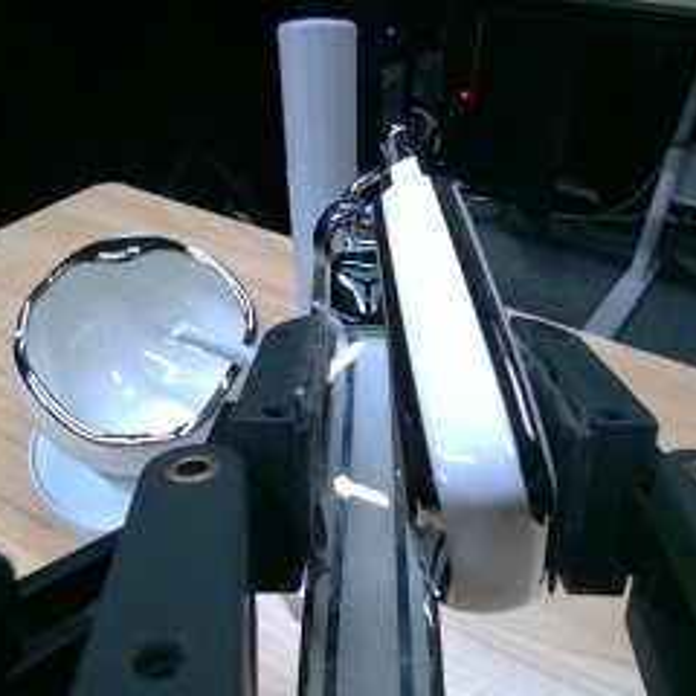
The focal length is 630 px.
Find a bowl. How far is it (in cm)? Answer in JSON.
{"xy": [123, 387], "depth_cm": 38.1}
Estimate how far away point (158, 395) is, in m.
0.389
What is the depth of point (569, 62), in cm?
145.5
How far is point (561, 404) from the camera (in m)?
0.081
